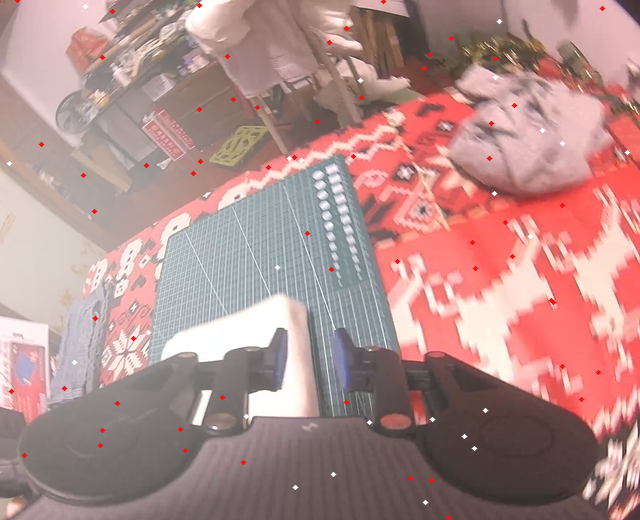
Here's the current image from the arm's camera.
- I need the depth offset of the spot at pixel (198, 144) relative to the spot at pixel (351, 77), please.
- 0.68 meters
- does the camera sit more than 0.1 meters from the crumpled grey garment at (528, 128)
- Yes
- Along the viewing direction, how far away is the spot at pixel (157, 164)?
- 2.09 meters
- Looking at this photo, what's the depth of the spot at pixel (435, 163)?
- 0.29 meters
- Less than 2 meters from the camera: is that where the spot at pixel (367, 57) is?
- Yes
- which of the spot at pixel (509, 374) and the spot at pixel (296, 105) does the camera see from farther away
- The spot at pixel (296, 105)
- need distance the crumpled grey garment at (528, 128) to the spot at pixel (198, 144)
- 2.03 meters
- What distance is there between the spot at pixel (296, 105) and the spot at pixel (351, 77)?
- 0.47 meters
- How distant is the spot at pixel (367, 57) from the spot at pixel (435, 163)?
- 1.44 meters
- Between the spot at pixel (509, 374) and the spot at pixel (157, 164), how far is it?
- 2.54 meters
